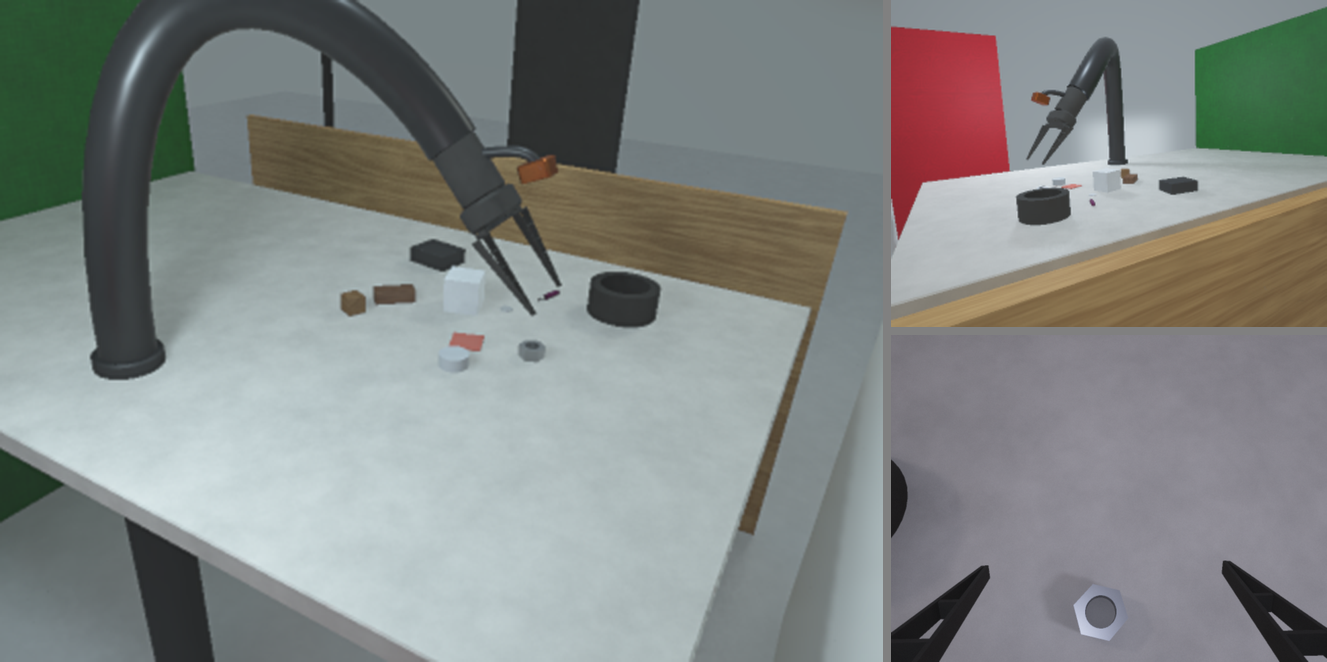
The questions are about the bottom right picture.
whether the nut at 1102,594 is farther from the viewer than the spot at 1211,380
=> No
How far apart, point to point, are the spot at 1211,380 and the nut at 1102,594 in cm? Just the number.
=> 22.6
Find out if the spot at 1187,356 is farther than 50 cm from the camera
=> No
